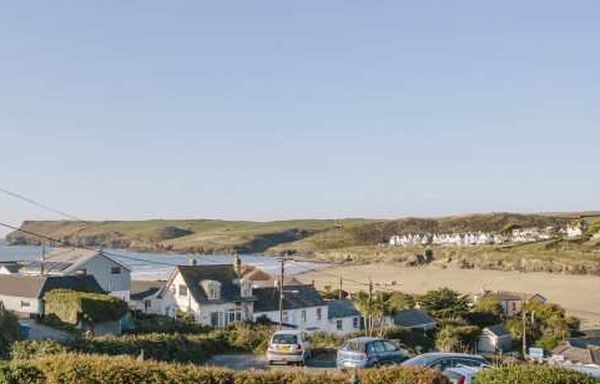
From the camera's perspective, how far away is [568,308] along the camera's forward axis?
215ft

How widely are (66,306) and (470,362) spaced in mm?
29736

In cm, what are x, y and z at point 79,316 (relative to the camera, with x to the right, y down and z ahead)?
(-1551, 876, 3961)

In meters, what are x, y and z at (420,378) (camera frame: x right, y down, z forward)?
(2.26, 3.58, 11.54)

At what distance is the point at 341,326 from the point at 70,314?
26.2 meters

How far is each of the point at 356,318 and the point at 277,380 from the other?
158ft

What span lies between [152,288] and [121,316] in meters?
17.5

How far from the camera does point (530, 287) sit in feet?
270

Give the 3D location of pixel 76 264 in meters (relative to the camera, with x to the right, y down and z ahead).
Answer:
(-22.38, 7.39, 56.52)

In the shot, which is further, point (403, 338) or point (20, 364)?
point (403, 338)

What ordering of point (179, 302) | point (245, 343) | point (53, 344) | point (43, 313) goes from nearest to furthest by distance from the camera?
point (53, 344)
point (245, 343)
point (43, 313)
point (179, 302)

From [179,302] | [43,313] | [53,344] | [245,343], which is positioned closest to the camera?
[53,344]

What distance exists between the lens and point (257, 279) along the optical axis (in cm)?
6193

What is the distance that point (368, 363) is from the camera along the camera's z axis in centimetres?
2499

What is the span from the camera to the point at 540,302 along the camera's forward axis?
2437 inches

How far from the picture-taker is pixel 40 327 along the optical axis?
38396 mm

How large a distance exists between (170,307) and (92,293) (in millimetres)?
11884

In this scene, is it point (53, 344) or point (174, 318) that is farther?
point (174, 318)

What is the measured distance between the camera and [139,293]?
58.6 m

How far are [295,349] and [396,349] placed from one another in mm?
5173

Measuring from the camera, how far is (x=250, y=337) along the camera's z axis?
125 ft

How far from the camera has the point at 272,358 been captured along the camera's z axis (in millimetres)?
29064

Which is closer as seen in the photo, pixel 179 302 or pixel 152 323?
pixel 152 323
